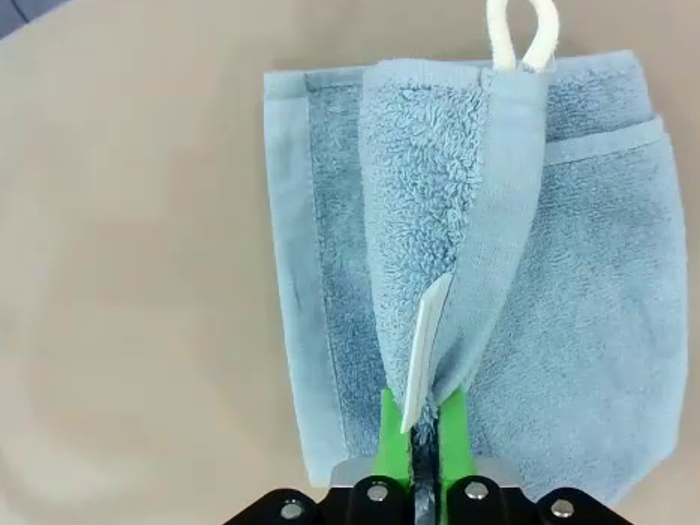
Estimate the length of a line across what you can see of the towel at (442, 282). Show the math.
Real size ≈ 16.1 cm
Edge pixels: (279, 288), (685, 274)
Apparent size = √((685 - 279)² + (288 - 274)²) = 406 px
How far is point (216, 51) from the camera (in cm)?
20.6
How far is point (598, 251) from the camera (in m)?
0.184
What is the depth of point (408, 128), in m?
0.129
